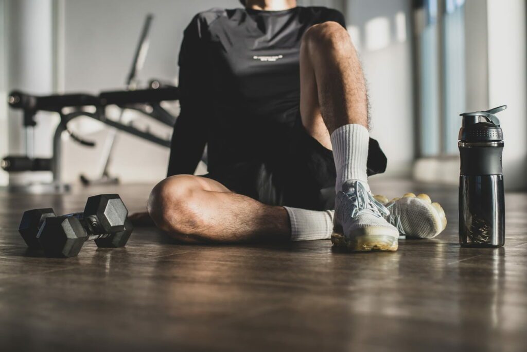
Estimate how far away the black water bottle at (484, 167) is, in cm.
102.2
